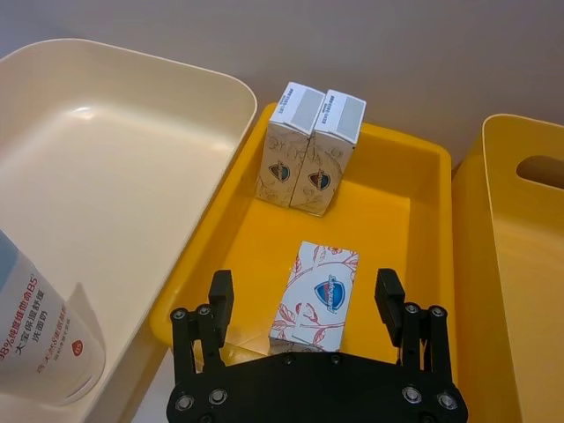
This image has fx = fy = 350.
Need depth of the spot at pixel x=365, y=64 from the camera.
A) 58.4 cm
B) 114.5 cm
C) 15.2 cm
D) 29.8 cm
D
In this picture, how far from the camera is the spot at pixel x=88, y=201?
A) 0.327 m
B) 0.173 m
A
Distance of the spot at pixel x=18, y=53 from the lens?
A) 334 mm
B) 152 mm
A
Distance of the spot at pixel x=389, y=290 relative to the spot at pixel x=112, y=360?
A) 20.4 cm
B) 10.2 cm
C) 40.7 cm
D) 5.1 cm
A
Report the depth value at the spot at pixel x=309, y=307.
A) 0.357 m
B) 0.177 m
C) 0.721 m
B
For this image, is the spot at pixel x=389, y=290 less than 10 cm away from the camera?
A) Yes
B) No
B
